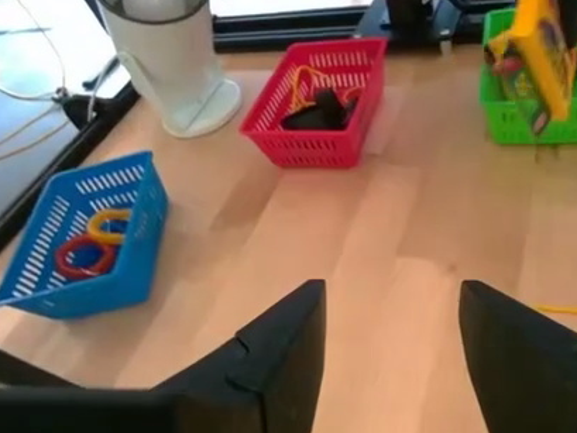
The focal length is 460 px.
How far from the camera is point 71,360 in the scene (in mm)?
403

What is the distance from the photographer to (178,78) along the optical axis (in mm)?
514

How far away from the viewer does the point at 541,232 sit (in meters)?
0.327

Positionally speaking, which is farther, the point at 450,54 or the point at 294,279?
the point at 450,54

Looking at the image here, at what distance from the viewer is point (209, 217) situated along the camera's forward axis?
463 millimetres

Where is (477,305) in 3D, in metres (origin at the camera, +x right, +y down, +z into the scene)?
(0.038, 0.018, 0.088)

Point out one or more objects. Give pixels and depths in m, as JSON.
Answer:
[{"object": "crayon box", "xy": [536, 55], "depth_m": 0.238}]

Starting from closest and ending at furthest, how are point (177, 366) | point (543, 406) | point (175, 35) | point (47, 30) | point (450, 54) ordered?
1. point (543, 406)
2. point (177, 366)
3. point (175, 35)
4. point (450, 54)
5. point (47, 30)

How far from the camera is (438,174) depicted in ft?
1.310

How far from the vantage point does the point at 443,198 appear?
380mm

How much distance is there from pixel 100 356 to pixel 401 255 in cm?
26.0

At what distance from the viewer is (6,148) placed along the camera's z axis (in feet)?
8.534

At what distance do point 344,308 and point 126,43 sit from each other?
1.107 feet

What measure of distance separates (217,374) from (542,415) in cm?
4.9

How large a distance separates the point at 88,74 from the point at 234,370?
3169 millimetres

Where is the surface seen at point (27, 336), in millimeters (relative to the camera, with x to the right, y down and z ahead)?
(-231, 108, 439)

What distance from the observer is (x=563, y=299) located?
0.947 feet

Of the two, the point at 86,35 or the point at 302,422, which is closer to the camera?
the point at 302,422
